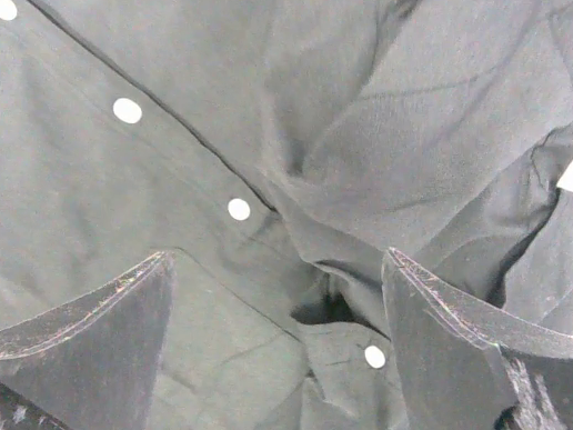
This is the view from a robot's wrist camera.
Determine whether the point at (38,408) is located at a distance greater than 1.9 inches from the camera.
Yes.
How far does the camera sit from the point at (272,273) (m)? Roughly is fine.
0.28 metres.
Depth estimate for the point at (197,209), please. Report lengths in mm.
270 millimetres.
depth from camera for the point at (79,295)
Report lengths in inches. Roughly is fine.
12 inches.
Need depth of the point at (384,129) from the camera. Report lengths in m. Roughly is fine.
0.16 metres.
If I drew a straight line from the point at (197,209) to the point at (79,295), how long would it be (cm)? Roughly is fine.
10 centimetres.
